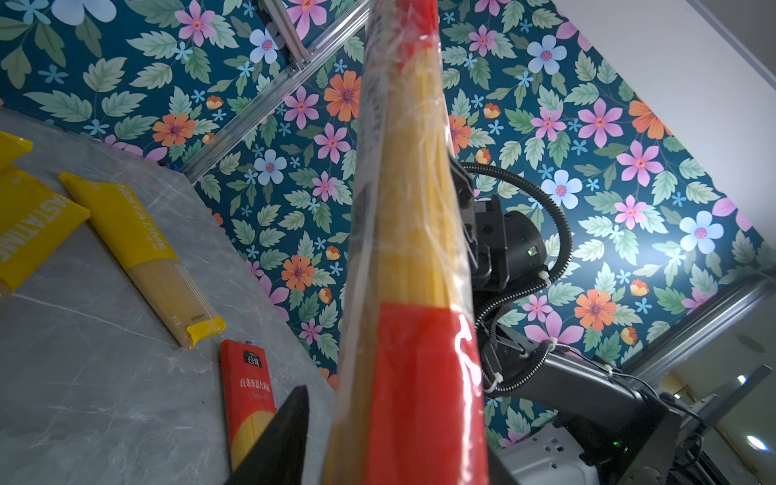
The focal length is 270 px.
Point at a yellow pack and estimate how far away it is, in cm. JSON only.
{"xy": [122, 223], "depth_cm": 38.1}
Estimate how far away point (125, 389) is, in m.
0.28
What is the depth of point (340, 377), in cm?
6.1
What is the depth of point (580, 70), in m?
0.63
